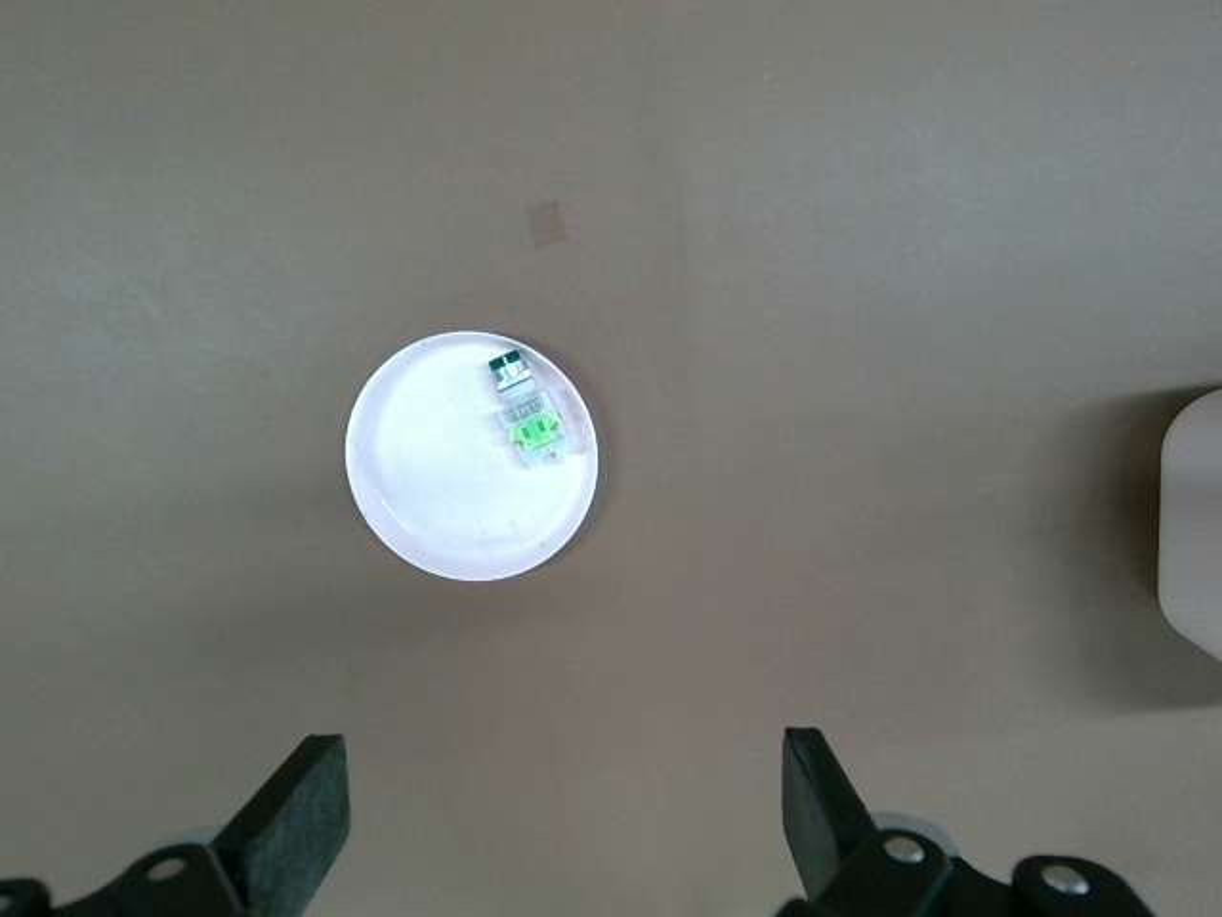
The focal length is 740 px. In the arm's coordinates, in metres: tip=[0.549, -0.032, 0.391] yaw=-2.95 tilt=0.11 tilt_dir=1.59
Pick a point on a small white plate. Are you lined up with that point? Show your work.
Small white plate: at (443, 488)
Spot straight below the gripper: (612, 448)
Error right in the image ≈ -0.128 m
Error up in the image ≈ -0.028 m
Image right, in the arm's axes = (cos(yaw), sin(yaw)) = (cos(-2.95), sin(-2.95)) = (-0.982, -0.190)
Image up, in the arm's axes = (-sin(yaw), cos(yaw)) = (0.190, -0.982)
Move = error right × image right + error up × image up = -0.128 × (-0.982, -0.190) + (-0.028) × (0.190, -0.982) = (0.120, 0.052) m
Target = tip + move = (0.549, -0.032) + (0.120, 0.052) = (0.669, 0.020) m
Length of the move = √(0.120² + 0.052²) = 0.131 m
Lined up (within 0.02 m)? 0.131 ≥ 0.02, so no
